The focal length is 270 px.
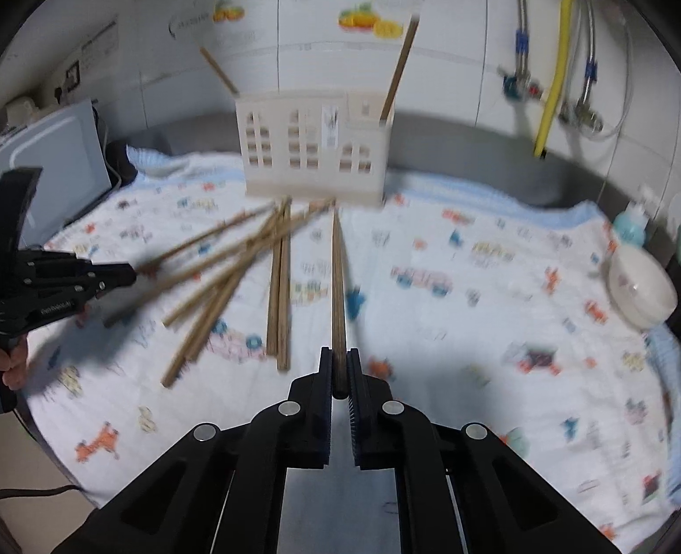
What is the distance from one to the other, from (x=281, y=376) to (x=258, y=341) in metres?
0.034

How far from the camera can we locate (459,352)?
0.177m

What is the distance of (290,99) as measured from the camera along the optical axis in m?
0.253

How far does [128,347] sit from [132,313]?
0.040 m

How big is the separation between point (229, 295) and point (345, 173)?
0.626 feet

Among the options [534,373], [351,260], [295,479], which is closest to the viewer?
[295,479]

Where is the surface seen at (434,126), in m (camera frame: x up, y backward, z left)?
(0.236, -0.359, -0.146)

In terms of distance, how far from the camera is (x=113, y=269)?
175mm

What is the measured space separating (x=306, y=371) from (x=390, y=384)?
54 mm

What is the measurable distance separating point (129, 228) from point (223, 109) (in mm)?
274

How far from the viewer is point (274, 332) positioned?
0.186 metres

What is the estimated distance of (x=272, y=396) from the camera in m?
0.152

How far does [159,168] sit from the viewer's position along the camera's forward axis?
1.389 ft

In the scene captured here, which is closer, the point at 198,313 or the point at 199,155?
the point at 198,313

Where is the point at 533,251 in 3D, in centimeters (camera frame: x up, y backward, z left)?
(3.4, -27.9, -24.3)

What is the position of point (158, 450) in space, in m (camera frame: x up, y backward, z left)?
(-0.106, -0.113, 0.112)

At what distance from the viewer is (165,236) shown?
11.18 inches

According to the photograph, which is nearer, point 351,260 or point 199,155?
point 351,260

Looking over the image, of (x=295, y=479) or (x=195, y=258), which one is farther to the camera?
(x=195, y=258)

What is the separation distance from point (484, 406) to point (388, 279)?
0.431ft

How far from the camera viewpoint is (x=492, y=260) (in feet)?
0.852

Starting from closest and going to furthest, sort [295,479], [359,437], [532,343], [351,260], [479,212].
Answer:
[359,437], [295,479], [532,343], [351,260], [479,212]

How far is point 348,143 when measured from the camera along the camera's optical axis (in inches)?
10.97
